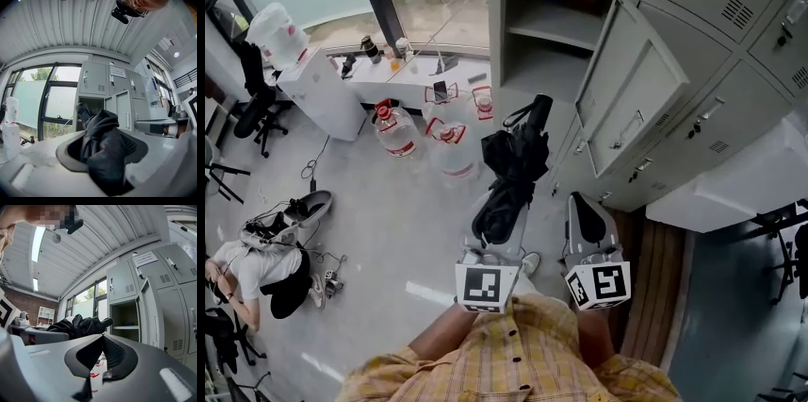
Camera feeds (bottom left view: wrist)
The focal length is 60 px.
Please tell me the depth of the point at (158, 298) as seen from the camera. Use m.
Maybe 0.149 m.

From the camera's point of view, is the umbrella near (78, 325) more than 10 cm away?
yes

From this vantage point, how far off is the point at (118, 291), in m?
I'd say 0.522 m.

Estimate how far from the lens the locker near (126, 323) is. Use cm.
71.5 cm, roughly.

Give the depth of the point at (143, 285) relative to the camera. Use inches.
Somewhere near 9.3 in.

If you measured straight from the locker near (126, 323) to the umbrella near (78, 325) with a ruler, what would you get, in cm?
It comes to 72.2 cm.

